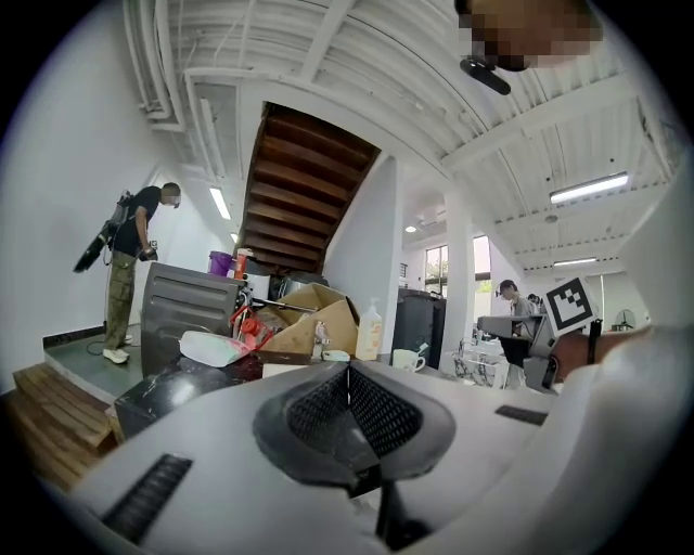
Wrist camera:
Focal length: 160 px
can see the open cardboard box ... yes
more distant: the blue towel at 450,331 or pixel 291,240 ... can't see any blue towel
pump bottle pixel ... 371,332
